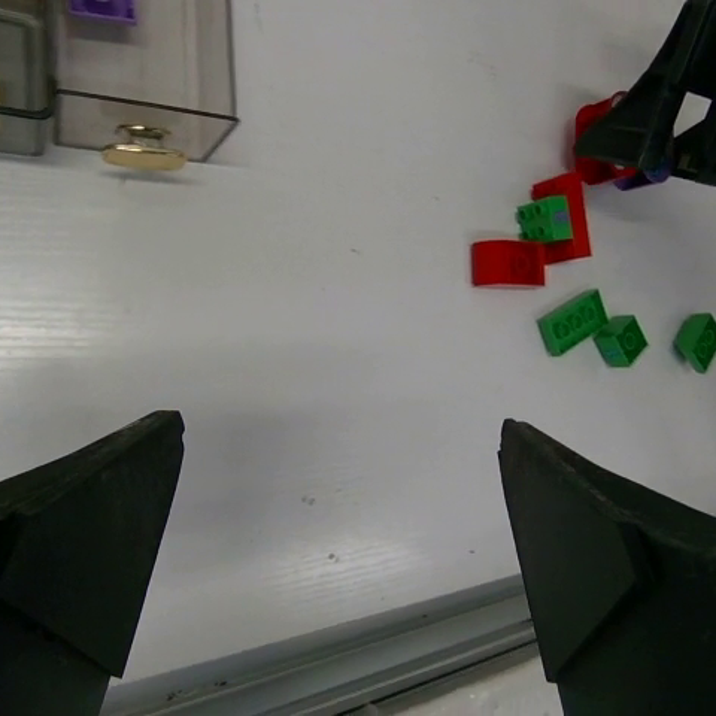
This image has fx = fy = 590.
Query: When packing items in order from the camera's right side to its left side, would the gripper be packed after the green brick at (x=578, y=319)?
Result: yes
Query: Would swinging the camera right bring the green brick at (x=578, y=319) closer to the middle of the image?
Result: yes
